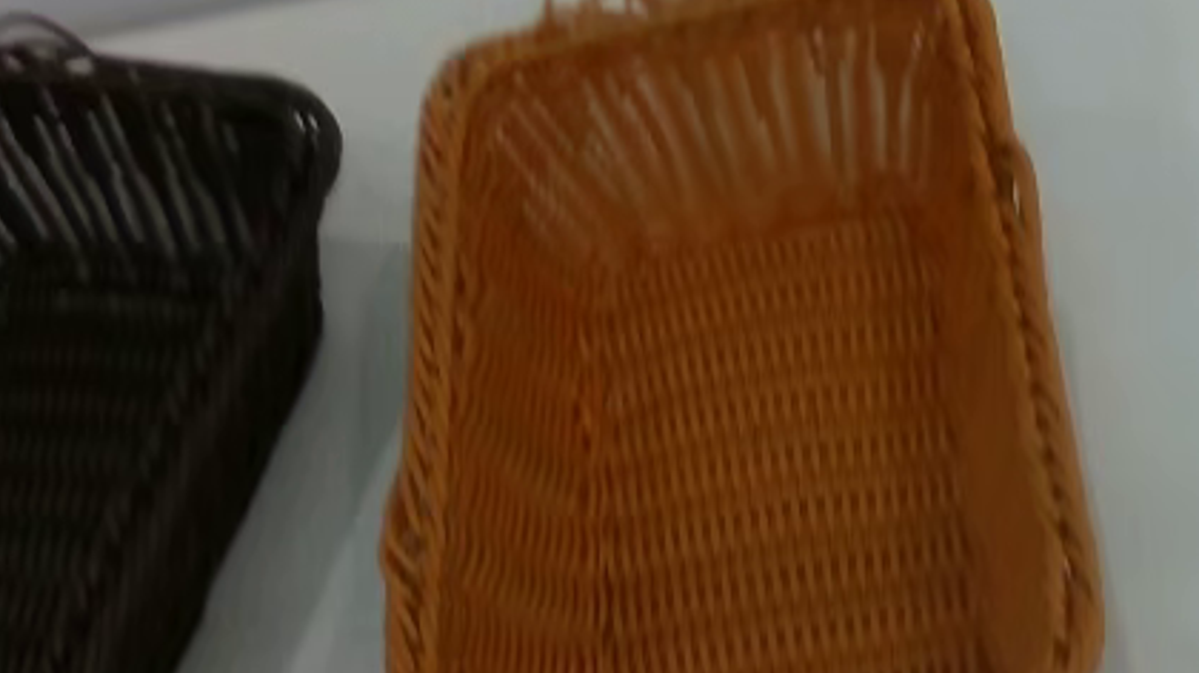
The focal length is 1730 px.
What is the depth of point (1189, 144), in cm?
61.9
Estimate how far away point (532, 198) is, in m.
0.623
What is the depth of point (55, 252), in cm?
69.1
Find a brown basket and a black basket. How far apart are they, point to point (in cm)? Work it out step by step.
Brown basket: at (732, 423), depth ≈ 58.8 cm
Black basket: at (89, 423), depth ≈ 64.4 cm
Difference in the image plane ≈ 23.9 cm
Depth difference = 64.4 − 58.8 = 5.6 cm
Straight-line distance = √(difference in the image plane² + depth difference²) = √(23.9² + 5.6²) = 24.5 cm
